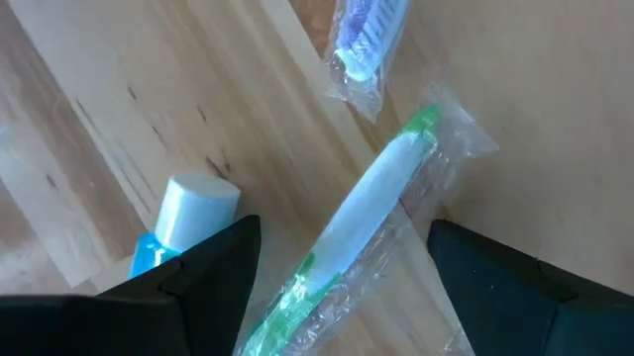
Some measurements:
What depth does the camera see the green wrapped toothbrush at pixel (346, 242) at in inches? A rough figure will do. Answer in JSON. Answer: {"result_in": 3}
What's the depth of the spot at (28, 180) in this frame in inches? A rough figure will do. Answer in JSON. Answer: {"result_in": 4}
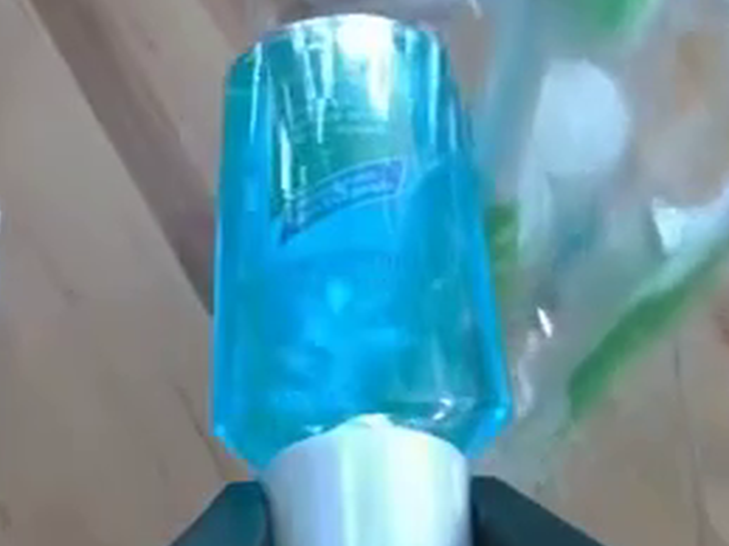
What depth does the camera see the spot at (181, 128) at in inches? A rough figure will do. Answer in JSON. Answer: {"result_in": 10}
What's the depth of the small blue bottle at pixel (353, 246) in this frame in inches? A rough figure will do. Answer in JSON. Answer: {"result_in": 4}
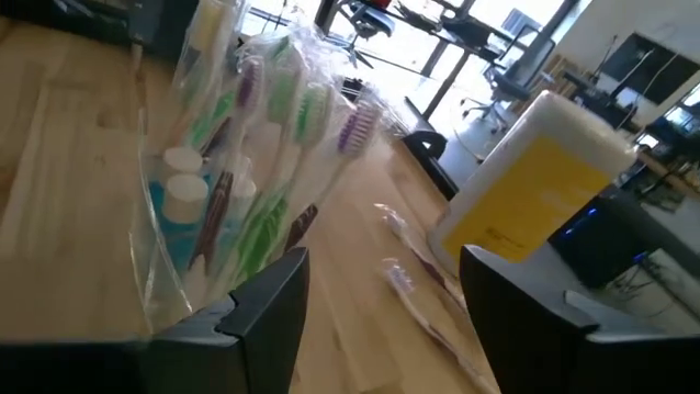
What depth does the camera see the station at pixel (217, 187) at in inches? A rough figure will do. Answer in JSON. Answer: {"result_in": 8}
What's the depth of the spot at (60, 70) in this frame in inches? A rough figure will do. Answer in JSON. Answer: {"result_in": 14}
